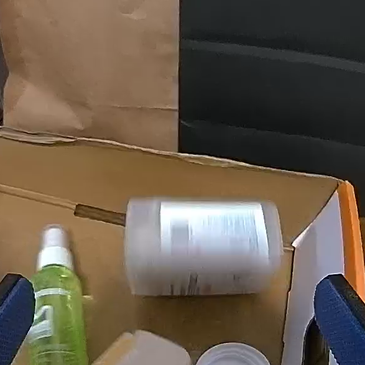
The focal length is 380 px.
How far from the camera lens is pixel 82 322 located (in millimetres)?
198

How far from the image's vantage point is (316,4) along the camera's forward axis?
0.700ft

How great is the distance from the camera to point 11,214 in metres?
0.29

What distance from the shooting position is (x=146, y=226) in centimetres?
20.6

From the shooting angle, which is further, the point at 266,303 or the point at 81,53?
the point at 81,53

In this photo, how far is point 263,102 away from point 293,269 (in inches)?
4.62

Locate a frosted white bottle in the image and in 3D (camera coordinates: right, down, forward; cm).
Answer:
[203,246], at (1.1, 3.4, 20.4)

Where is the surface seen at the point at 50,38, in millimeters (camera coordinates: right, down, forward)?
(-120, -131, 315)

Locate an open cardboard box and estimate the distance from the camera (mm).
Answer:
(312, 246), 228 mm

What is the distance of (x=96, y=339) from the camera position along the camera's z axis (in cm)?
20.9

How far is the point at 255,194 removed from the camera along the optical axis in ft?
0.79

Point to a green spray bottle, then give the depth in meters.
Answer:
(57, 339), 0.175 meters

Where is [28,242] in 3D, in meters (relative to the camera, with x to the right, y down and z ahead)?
(-0.114, 0.045, 0.267)

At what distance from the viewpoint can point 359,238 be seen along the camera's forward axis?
17.9 cm

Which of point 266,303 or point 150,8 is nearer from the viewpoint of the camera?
point 266,303

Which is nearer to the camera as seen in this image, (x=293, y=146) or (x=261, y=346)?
(x=261, y=346)

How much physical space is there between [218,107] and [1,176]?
189mm

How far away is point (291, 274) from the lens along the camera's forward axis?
246 millimetres

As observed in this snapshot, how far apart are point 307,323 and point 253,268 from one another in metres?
0.04

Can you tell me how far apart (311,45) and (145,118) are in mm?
157
